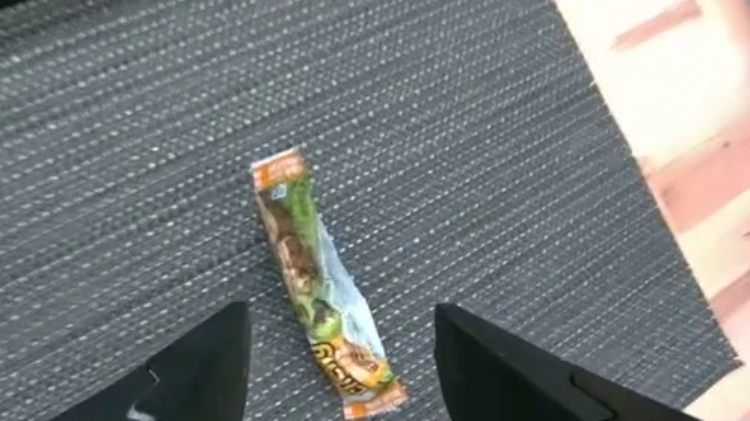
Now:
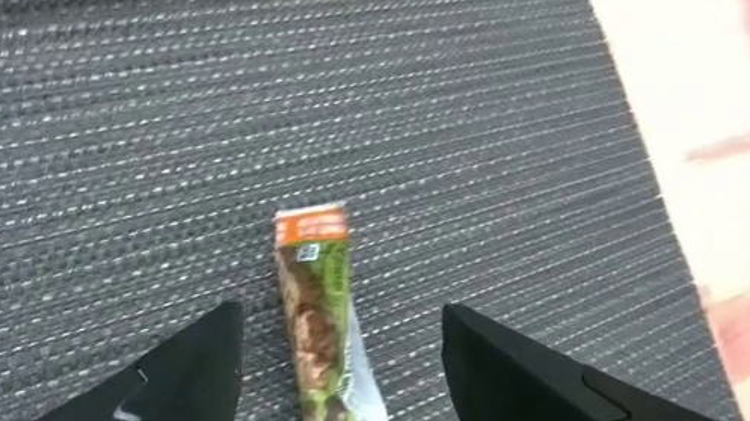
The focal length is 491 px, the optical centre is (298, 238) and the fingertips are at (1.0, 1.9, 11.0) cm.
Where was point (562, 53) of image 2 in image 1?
out of view
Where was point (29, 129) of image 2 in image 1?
[40, 137]
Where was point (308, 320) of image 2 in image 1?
[287, 244]
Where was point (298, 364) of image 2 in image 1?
[286, 279]
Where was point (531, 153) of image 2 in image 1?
[467, 68]
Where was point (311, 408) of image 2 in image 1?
[302, 310]
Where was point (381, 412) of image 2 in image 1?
[363, 307]
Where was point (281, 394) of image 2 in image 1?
[282, 307]
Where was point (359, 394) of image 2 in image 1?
[342, 295]
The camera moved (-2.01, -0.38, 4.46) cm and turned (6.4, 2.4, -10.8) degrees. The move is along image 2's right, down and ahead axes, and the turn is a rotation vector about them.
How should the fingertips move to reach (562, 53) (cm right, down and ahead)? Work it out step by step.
Match in image 1: out of view, so can't triangulate
Estimated depth ≈ 26.5 cm
Right of the camera ≈ 14.4 cm
Down from the camera ≈ -10.1 cm
From the fingertips = (right, down, depth) - fingertips = (14.4, -10.1, 26.5) - (1.0, 1.9, 11.0) = (13.4, -12.0, 15.5) cm
Between the fingers? no
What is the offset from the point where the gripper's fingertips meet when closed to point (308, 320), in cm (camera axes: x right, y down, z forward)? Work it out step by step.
Match in image 1: (287, 244)
Lens distortion: small
With the camera's turn undone = (287, 244) rotated by (-6.4, -2.4, 10.8) degrees = (260, 295)
Disparity in x = 260 - 308 = -48 px
Pixels from centre = 260 - 298 = -38 px
Depth = (focal length · move right - pixels from centre · move ahead) / disparity = (491 · (-2.01) - (-38) · 4.46) / (-48) = (-986.91 - (-169.48)) / (-48) = -817.43 / (-48) = 17.0 cm
Right of the camera = (x - centre x) · depth / focal length = (308 - 298) · 17.0 / 491 = 0.3 cm
Down from the camera = (y - centre y) · depth / focal length = (320 - 238) · 17.0 / 491 = 2.8 cm
From the fingertips = (right, down, depth) - fingertips = (0.3, 2.8, 17.0) - (1.0, 1.9, 11.0) = (-0.7, 0.9, 6.0) cm
Between the fingers? no
